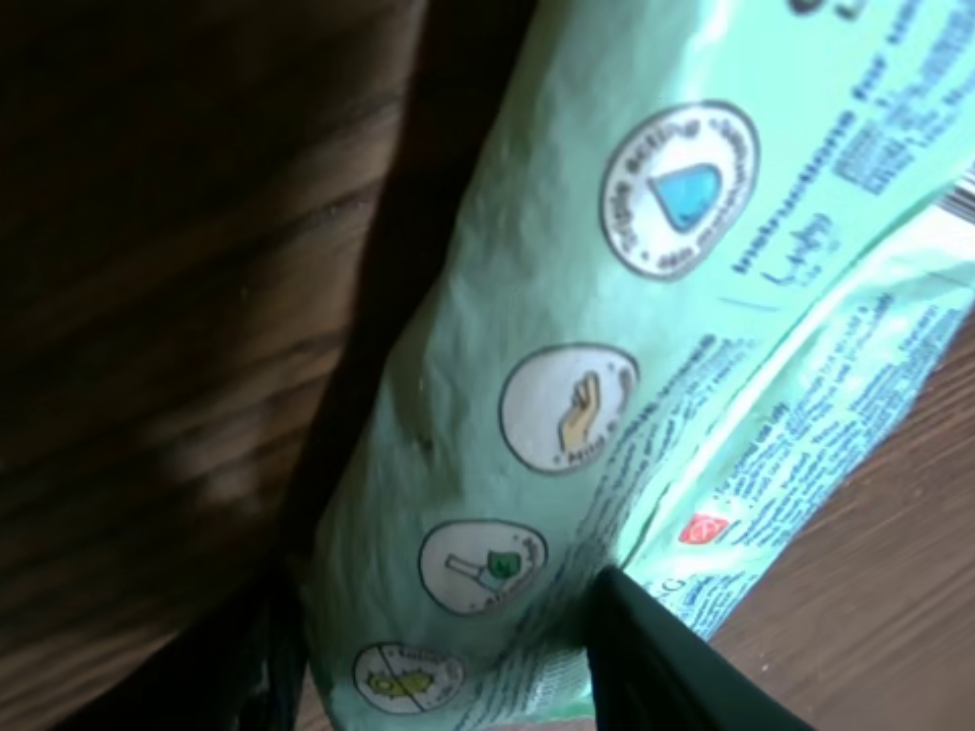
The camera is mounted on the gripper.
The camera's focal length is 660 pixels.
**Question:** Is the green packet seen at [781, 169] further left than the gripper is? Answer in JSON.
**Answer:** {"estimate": false}

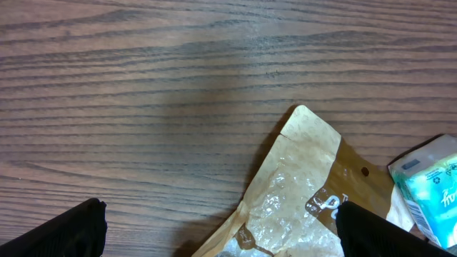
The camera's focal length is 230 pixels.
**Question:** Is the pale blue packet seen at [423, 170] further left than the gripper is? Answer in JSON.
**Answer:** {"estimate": false}

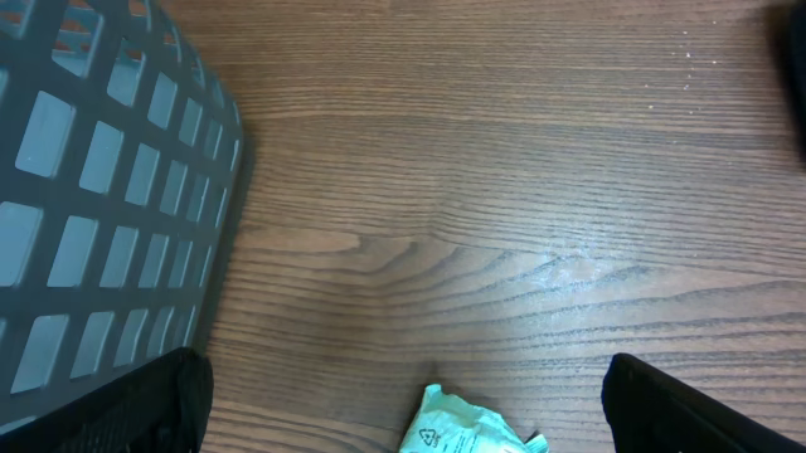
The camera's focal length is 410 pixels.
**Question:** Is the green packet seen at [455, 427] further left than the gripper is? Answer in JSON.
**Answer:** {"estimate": false}

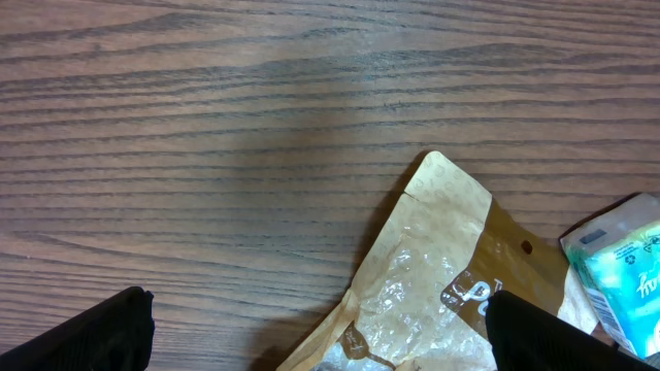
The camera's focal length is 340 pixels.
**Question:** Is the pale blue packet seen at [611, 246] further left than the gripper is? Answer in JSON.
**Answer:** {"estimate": false}

